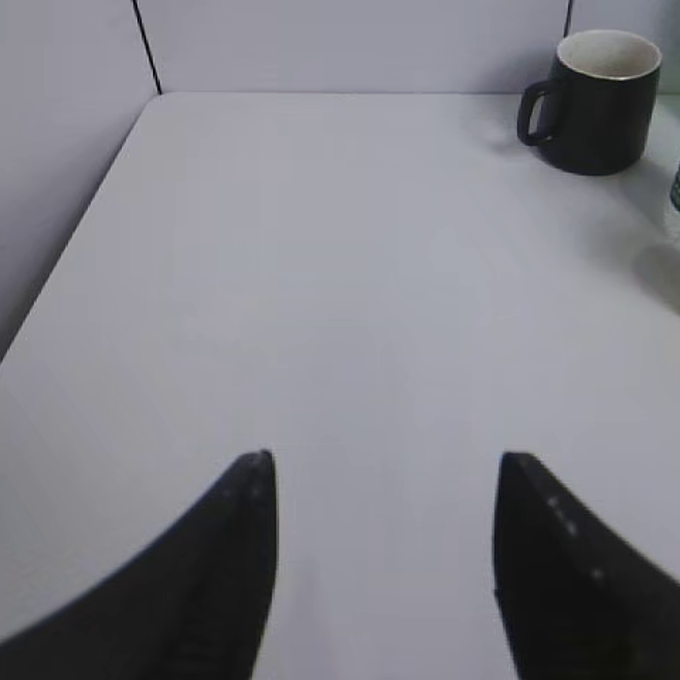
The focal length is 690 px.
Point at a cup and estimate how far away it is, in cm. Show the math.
Location: (599, 91)
Endpoints: (572, 172), (604, 30)
Apparent size = sqrt((604 - 572)^2 + (172 - 30)^2) = 146 px
Physical size: about 11.6 cm
Depth = focal length * physical size / apparent size = 690 * 11.6 / 146 = 54.8 cm
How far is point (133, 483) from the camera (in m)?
0.394
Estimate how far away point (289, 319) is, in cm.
47.8
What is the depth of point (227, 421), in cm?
42.1
